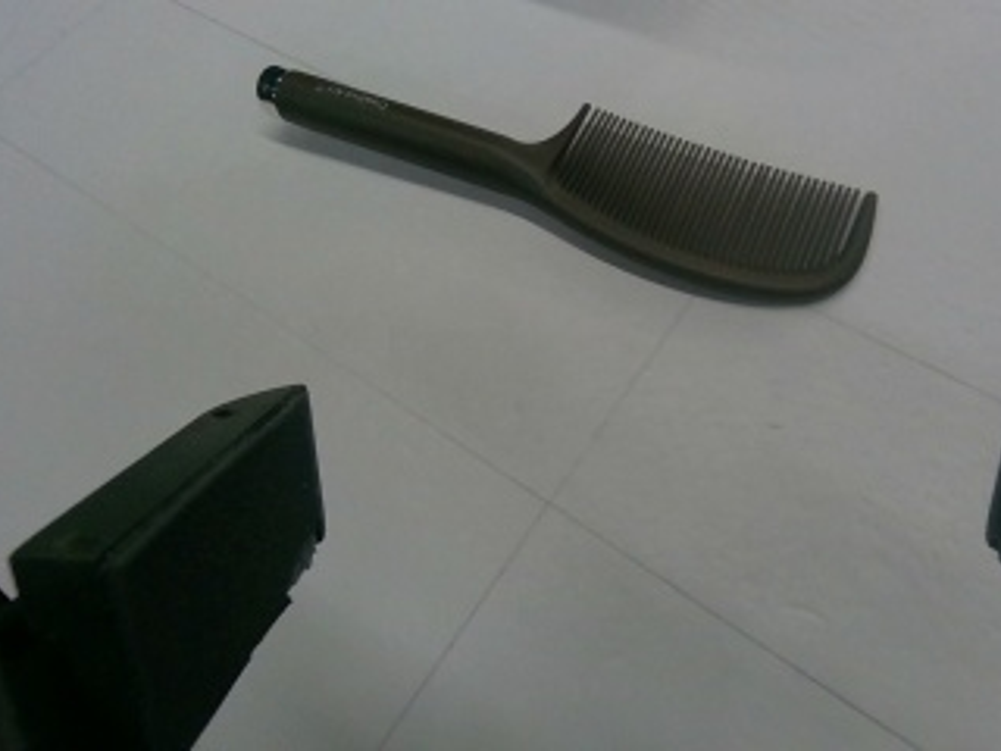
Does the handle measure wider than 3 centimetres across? no
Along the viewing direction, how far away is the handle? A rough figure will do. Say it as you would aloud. twenty-four centimetres
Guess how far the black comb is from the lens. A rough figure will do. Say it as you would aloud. twenty-two centimetres
